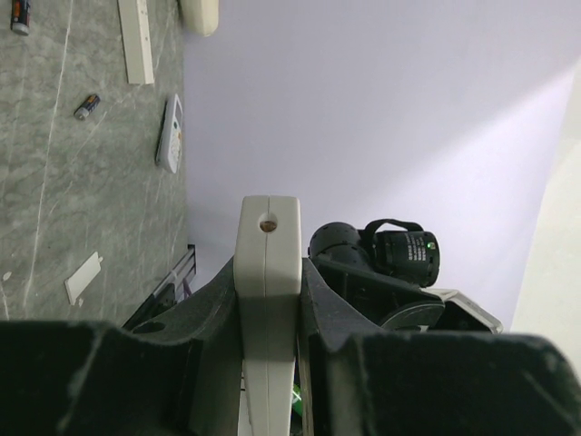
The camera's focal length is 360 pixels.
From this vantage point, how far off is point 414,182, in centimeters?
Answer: about 84.0 cm
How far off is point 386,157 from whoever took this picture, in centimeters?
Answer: about 81.7 cm
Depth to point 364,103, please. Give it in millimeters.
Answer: about 780 mm
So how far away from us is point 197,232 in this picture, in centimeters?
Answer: about 82.5 cm
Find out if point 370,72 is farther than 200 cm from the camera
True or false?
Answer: false
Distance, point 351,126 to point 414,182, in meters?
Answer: about 0.202 m
